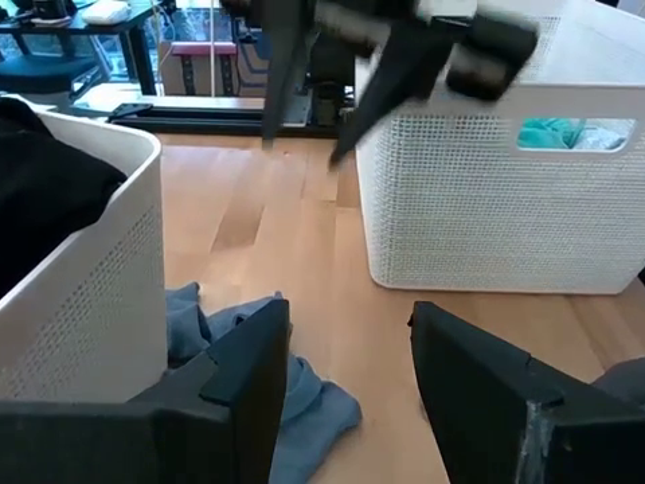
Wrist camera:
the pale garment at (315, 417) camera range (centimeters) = 32.1
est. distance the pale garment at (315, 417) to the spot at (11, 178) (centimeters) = 25.6
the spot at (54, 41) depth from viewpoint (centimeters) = 270.7
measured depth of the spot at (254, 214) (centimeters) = 55.4
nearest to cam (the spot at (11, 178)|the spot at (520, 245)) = spot at (11, 178)
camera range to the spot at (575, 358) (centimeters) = 39.6
